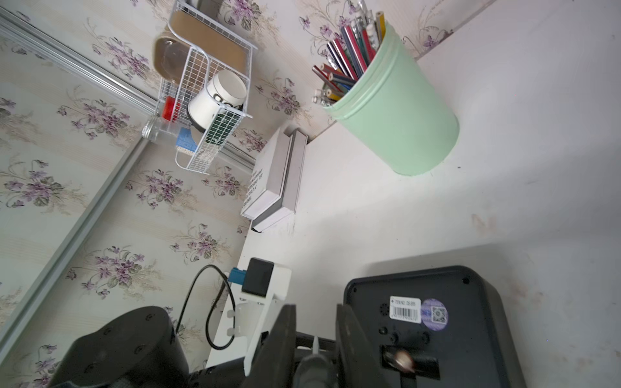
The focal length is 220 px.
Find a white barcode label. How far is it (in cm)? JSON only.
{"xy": [404, 306], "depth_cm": 21.1}
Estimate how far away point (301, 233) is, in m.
0.476
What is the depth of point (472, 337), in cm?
16.3
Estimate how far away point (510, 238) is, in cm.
19.9
